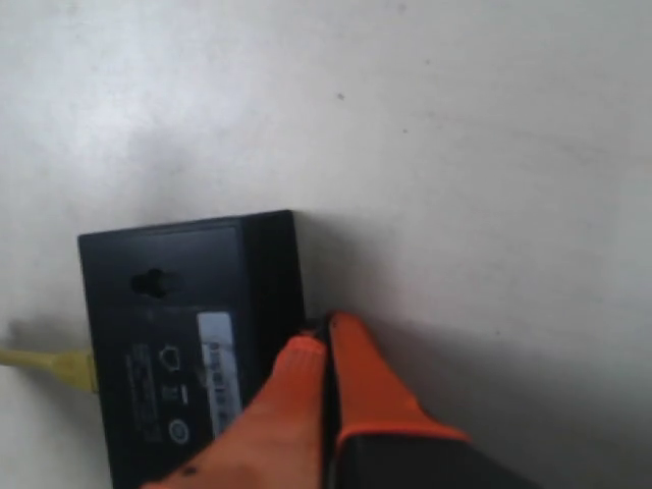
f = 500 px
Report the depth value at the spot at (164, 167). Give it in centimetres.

14.8 cm

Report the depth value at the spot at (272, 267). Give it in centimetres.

11.6 cm

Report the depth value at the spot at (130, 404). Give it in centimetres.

11.9 cm

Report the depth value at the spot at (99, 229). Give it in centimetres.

15.9 cm

